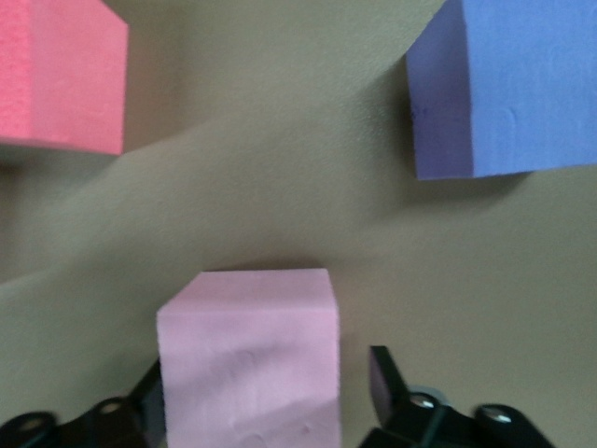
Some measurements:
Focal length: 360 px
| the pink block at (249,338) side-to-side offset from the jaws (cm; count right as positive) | -0.7 |
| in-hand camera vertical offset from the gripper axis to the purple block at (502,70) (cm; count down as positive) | -11.3 |
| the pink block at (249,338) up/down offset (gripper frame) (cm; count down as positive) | -2.7 |
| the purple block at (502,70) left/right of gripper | right |
